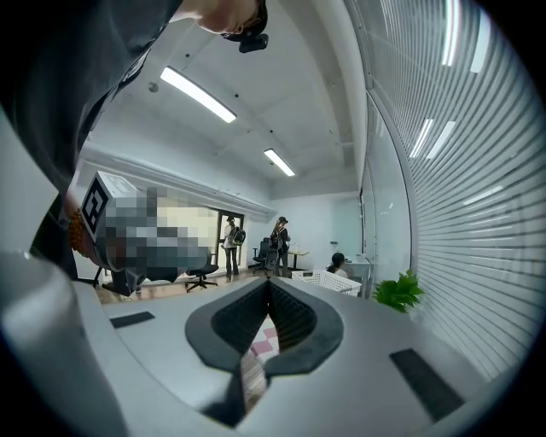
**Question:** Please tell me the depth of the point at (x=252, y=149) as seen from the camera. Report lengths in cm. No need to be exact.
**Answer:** The z-distance from the camera to the point at (x=252, y=149) is 331 centimetres.

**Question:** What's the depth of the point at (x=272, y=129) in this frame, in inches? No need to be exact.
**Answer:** From the viewpoint of this photo, the point at (x=272, y=129) is 104 inches away.

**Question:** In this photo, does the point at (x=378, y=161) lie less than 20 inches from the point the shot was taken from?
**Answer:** No.

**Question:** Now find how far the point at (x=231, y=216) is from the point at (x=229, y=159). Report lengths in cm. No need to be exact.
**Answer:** The vector from the point at (x=229, y=159) to the point at (x=231, y=216) has a length of 174 centimetres.

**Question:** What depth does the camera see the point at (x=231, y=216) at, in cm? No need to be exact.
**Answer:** Measured from the camera, the point at (x=231, y=216) is 396 centimetres away.

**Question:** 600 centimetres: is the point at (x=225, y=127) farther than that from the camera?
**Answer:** No.

